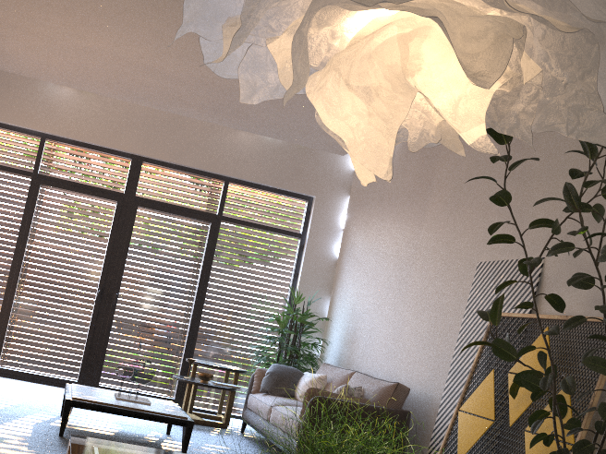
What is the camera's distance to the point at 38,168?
31.4 ft

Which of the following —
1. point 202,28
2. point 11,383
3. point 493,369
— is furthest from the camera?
point 11,383

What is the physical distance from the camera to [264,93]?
2.02 m

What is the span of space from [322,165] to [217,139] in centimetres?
139

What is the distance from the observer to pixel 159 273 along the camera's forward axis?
995 centimetres

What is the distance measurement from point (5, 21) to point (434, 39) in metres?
6.70

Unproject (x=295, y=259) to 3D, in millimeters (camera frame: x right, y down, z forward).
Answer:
(-103, 419, 10436)

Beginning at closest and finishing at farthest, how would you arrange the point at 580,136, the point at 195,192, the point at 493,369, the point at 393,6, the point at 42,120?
the point at 393,6, the point at 580,136, the point at 493,369, the point at 42,120, the point at 195,192

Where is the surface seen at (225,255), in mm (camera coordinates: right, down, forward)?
(-966, 353, 10190)

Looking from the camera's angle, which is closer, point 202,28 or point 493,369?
point 202,28

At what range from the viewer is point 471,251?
23.0ft

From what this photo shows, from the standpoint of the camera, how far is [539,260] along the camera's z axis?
15.1ft

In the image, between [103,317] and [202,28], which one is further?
[103,317]

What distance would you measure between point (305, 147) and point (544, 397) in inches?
228

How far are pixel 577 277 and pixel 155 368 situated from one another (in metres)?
6.51

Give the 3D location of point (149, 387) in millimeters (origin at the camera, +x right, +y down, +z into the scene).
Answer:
(-1866, 1946, 9808)

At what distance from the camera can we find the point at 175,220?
1005 cm

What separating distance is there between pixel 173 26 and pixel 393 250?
340 centimetres

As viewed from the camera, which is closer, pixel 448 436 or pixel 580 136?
pixel 580 136

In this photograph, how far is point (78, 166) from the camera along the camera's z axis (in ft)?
32.1

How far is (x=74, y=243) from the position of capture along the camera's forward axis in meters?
9.69

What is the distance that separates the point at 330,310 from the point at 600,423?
6.05m

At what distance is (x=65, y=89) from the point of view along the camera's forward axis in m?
9.63
